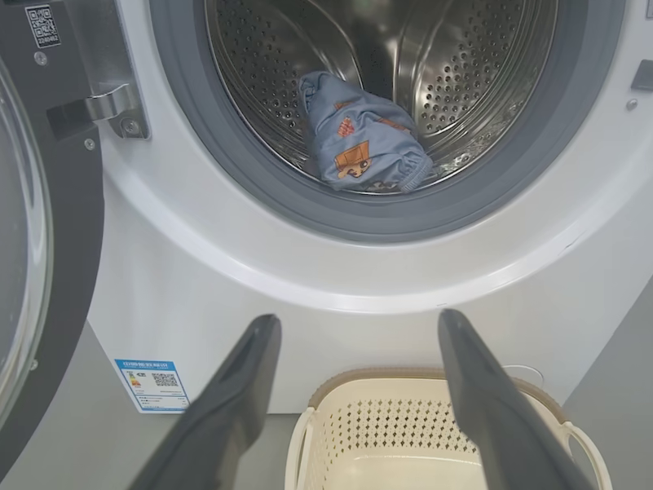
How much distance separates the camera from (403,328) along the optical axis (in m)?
0.407

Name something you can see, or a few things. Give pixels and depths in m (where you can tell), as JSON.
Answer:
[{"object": "washing machine door", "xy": [68, 237], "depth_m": 0.265}, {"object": "steel drum", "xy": [483, 59]}]

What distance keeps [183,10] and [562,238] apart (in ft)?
1.145

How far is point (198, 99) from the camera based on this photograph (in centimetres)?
29.6

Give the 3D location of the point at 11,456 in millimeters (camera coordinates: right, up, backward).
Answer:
(-199, -134, -260)

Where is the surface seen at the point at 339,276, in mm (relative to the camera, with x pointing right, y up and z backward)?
(14, -32, -390)

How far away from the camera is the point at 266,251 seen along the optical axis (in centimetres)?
37.4

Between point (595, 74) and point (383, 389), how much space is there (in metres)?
0.358

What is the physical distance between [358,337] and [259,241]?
146 mm

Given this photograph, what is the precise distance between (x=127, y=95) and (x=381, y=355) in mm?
333

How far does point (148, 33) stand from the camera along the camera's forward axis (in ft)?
0.888

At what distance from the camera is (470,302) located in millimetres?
383

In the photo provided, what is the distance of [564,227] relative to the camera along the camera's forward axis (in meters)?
0.340

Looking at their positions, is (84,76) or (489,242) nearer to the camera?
(84,76)

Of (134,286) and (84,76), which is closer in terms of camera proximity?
(84,76)

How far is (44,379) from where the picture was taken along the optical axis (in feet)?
0.890

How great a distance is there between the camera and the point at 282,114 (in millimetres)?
403
